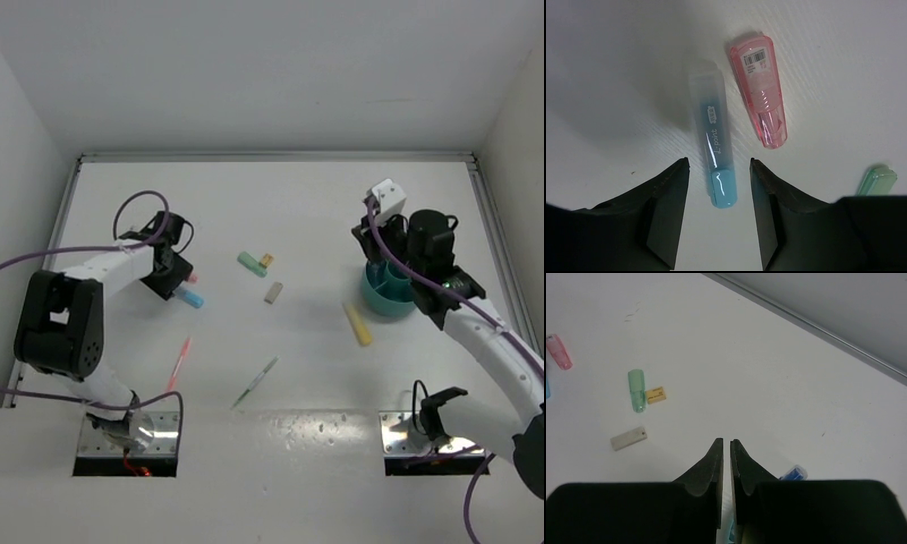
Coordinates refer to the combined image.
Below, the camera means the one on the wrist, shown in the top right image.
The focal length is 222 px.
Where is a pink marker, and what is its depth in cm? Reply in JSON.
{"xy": [759, 90], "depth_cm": 14.6}
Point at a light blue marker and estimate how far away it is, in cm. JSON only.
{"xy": [714, 141], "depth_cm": 16.2}
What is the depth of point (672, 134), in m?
0.164
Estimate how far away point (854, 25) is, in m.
0.147
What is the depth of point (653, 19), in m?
0.126
